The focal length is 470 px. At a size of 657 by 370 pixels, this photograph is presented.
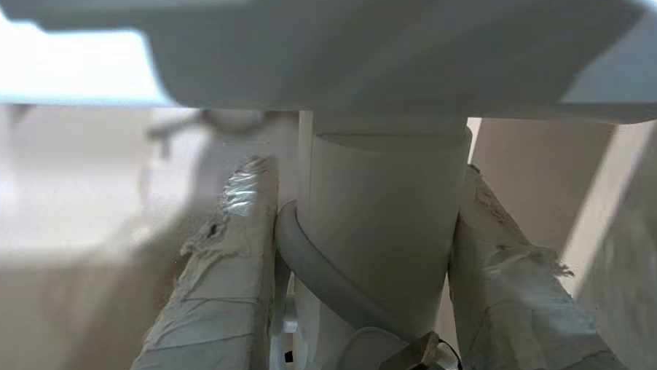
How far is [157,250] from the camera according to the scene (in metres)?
0.315

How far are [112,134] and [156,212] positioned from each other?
0.057 m

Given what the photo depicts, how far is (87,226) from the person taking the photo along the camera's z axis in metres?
0.299

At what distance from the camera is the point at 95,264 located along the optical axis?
12.32 inches

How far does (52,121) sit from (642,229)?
0.382m

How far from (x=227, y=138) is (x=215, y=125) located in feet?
0.033

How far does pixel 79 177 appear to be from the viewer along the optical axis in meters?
0.282

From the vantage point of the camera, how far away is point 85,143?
0.273 meters

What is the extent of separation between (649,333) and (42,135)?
1.346ft

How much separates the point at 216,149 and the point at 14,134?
0.370 ft

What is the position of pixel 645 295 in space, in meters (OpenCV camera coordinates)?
(0.219, 0.076, 0.326)

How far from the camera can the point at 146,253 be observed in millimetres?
315

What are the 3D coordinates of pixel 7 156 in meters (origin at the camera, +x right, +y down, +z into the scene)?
(-0.187, -0.016, 0.269)

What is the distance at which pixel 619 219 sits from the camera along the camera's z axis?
343 mm

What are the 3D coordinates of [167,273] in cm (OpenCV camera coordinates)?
(-11.4, 6.3, 32.9)

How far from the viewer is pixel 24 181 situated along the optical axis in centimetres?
27.8

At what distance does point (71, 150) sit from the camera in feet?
0.897
